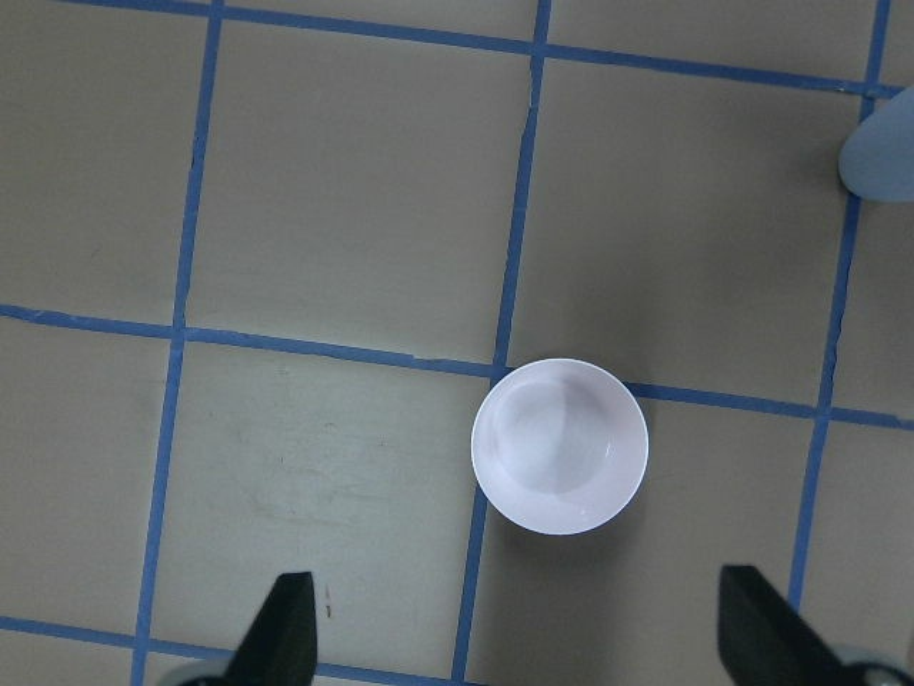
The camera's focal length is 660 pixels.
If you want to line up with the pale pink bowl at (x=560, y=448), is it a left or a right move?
Right
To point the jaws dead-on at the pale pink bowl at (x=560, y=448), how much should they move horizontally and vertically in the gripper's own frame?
Right by 2.4 inches and down by 2.1 inches
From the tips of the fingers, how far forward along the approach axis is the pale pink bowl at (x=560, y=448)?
Approximately 12.7 inches
